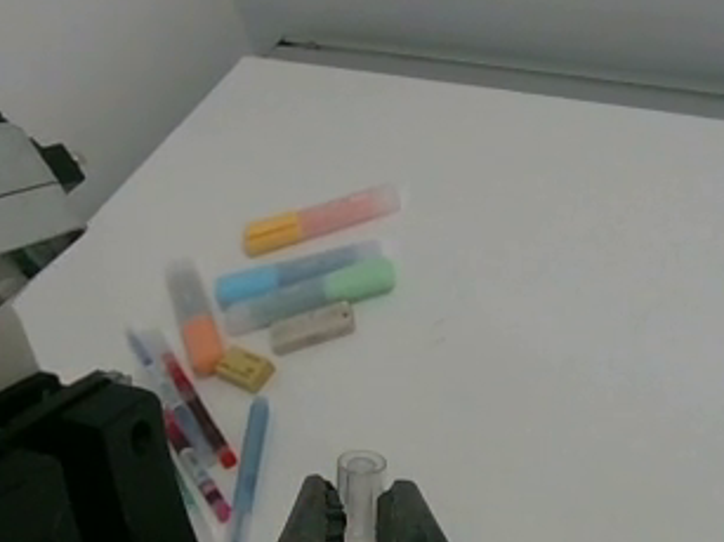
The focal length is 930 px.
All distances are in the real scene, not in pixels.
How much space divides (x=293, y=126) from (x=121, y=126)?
0.207m

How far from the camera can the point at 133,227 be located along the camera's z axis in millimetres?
749

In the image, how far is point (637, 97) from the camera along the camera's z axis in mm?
689

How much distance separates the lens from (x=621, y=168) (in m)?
0.624

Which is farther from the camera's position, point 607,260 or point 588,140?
point 588,140

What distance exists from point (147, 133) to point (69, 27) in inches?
5.01

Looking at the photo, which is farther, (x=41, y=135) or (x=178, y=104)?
(x=178, y=104)

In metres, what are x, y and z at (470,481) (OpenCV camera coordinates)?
(0.059, 0.114, 0.493)

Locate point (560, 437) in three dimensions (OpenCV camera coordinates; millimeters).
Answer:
(107, 90, 496)

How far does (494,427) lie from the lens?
20.20 inches

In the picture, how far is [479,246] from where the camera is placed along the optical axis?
61.6 cm

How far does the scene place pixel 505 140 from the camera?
26.82 inches

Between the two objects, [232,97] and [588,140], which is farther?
[232,97]

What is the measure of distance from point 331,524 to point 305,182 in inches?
24.06

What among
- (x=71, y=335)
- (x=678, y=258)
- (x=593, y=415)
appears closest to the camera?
(x=593, y=415)

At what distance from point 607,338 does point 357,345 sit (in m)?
0.155

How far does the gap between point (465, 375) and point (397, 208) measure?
16.4 centimetres

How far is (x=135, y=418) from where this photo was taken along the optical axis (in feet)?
0.651

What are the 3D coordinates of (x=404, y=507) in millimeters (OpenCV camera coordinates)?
(6, 33, 126)

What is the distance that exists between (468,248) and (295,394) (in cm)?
15.0

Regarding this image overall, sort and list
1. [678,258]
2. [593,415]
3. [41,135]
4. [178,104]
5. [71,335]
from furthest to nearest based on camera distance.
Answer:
[178,104] > [41,135] > [71,335] > [678,258] > [593,415]

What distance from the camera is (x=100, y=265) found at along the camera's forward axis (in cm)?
73.0

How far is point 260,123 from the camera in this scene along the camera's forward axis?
2.608ft
